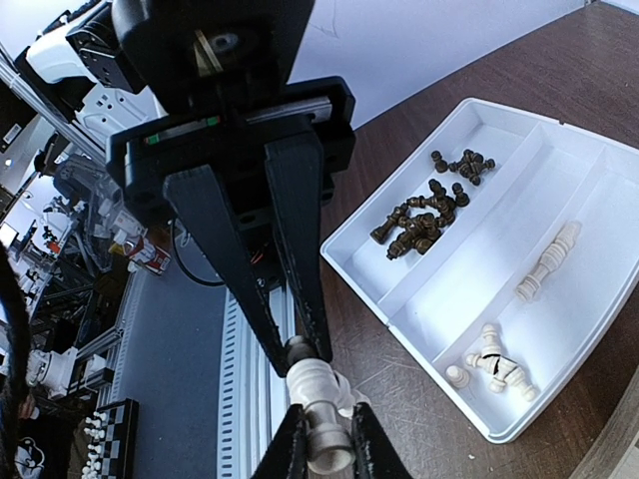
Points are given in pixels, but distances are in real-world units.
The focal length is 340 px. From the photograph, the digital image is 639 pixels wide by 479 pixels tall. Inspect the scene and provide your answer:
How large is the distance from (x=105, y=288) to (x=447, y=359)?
358.8 centimetres

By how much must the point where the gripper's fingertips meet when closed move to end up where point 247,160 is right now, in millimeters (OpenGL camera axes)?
(-29, 82, -26)

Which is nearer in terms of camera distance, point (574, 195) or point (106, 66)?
point (106, 66)

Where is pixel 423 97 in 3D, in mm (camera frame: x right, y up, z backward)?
(162, 226, -504)

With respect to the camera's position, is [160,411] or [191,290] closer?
[160,411]

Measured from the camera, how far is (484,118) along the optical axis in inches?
14.82

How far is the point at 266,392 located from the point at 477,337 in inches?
9.34

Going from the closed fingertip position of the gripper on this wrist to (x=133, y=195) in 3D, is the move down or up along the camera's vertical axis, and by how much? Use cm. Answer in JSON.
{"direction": "up", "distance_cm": 6.9}

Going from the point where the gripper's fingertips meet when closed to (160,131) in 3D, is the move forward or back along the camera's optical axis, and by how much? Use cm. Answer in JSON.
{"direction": "forward", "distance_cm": 1.9}

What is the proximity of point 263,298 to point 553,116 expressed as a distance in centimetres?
40.6

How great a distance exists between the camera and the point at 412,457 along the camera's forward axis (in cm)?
23.0

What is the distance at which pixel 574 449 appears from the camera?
0.161 metres

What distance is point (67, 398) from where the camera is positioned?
2.163 feet

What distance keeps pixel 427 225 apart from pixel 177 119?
0.266 metres

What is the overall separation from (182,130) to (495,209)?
301 millimetres

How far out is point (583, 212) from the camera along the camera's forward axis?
24.9 centimetres

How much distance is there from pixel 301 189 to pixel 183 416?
17.27 inches

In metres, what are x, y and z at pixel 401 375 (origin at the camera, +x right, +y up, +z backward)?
(0.069, -0.125, -0.282)

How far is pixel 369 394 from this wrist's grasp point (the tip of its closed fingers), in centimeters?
21.9

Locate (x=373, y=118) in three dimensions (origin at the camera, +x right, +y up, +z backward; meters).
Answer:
(0.085, 0.202, -0.552)

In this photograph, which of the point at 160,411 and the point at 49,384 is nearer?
the point at 160,411

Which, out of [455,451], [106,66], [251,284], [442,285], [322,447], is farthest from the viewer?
[442,285]

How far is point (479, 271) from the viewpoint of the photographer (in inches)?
11.36

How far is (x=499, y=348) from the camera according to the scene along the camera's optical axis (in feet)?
0.761

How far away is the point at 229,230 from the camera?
106 millimetres

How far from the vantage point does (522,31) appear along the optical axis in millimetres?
477

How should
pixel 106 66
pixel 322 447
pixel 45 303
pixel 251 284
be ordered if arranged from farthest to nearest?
pixel 45 303 > pixel 106 66 > pixel 251 284 > pixel 322 447
